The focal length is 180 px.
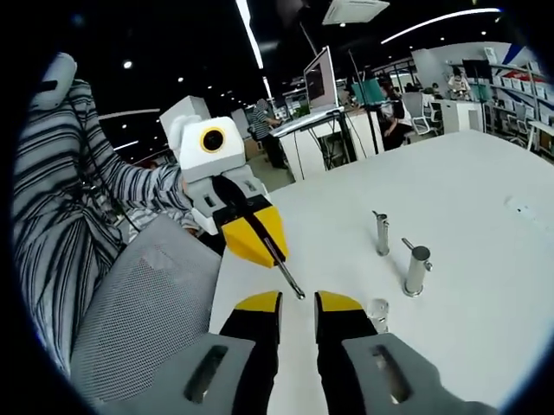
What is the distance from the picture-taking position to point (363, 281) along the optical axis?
206mm

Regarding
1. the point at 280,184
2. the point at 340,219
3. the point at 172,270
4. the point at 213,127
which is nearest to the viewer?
the point at 213,127

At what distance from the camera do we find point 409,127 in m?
1.782

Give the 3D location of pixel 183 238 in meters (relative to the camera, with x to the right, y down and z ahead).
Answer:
(-0.207, 0.053, 0.321)

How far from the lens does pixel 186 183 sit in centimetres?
18.1

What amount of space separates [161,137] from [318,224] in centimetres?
528.5

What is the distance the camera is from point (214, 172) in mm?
189

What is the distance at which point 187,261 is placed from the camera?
0.965ft

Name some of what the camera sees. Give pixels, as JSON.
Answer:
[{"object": "thin cotter pin", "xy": [285, 270]}]

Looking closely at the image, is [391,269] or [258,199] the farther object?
[391,269]

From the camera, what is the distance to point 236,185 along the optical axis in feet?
0.621

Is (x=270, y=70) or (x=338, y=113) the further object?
(x=270, y=70)

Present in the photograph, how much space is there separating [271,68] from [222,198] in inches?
201.04

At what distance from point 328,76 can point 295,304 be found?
676 millimetres

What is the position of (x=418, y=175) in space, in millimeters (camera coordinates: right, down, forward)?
(313, -86, 354)

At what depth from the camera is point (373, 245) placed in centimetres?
24.8

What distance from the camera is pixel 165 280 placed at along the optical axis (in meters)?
0.236

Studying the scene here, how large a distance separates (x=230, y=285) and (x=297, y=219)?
0.627 ft
